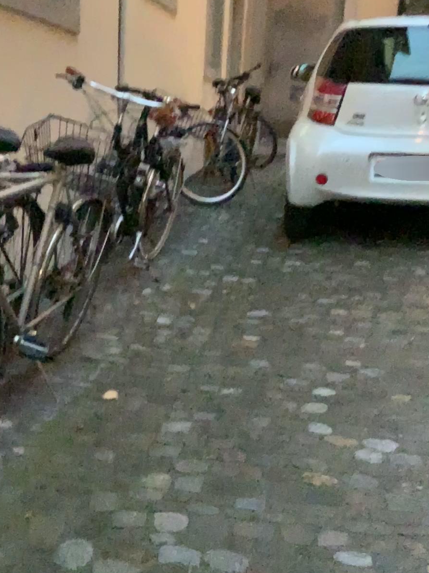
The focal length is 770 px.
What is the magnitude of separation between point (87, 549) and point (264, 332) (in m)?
1.74

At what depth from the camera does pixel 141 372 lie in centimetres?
305

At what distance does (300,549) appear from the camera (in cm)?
197

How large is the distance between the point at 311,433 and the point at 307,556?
68cm

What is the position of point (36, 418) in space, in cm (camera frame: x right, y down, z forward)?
(-62, 46, 263)

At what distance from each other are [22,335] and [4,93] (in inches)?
50.1

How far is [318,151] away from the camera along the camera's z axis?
195 inches

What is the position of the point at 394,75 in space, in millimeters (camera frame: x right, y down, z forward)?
(1157, -1356, 5039)

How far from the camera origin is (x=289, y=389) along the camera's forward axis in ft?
9.58

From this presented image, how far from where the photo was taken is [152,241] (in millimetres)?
4667

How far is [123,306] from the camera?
382 cm

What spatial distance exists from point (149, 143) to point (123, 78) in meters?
0.71

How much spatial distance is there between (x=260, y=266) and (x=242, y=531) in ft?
8.94

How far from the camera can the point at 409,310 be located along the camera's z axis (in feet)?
12.8

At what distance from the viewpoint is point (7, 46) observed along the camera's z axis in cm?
332

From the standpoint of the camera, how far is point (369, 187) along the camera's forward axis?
16.1 ft

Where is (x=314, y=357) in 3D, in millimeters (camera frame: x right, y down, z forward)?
(423, 299, 3242)
